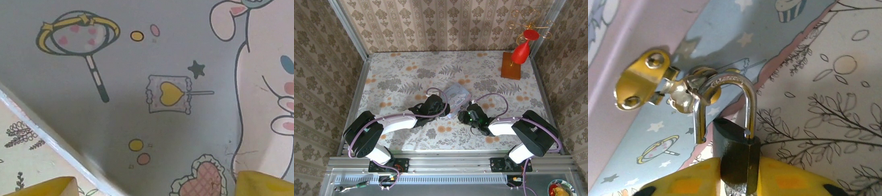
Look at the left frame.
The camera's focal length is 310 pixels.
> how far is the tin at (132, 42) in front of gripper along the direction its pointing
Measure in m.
Approximately 0.025 m
